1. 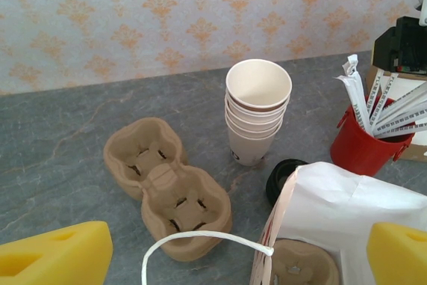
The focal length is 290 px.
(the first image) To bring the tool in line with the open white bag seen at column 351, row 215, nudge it right.
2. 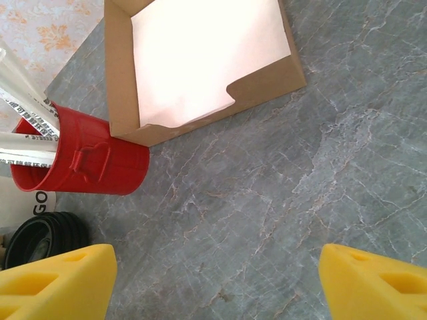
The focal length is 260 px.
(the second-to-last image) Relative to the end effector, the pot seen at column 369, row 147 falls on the right.
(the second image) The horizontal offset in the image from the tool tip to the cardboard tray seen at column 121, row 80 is 0.121 m left.
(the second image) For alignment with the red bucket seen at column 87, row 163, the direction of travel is left.
